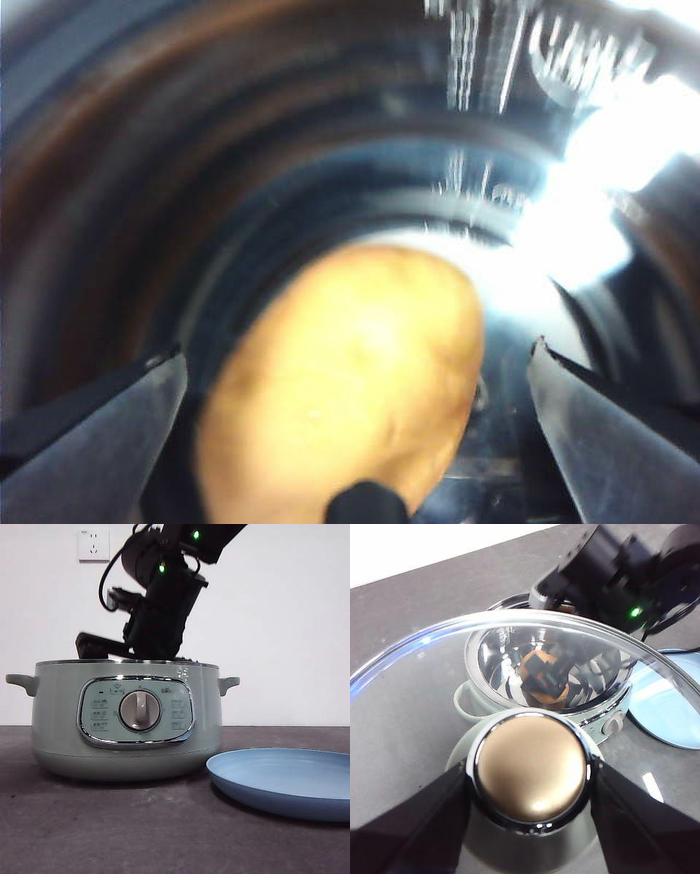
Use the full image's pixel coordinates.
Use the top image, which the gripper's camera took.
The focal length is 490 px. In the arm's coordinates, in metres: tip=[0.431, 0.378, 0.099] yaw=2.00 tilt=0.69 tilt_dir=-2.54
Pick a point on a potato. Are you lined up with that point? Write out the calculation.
Potato: pixel (350, 372)
Where the gripper would land if it went straight down: (358, 355)
Offset right in the image ~ 0.002 m
Offset up in the image ~ -0.008 m
Image right, in the arm's axes = (cos(yaw), sin(yaw)) = (cos(2.00), sin(2.00)) = (-0.416, 0.909)
Image up, in the arm's axes = (-sin(yaw), cos(yaw)) = (-0.909, -0.416)
Move = offset right * image right + offset up * image up = 0.002 * (-0.416, 0.909) + (-0.008) * (-0.909, -0.416) = (0.006, 0.005) m
Target = tip + move = (0.431, 0.378) + (0.006, 0.005) = (0.437, 0.383) m
Distance to move = sqrt(0.006**2 + 0.005**2) = 0.008 m
Lined up (within 0.02 m)? 0.008 < 0.02, so yes
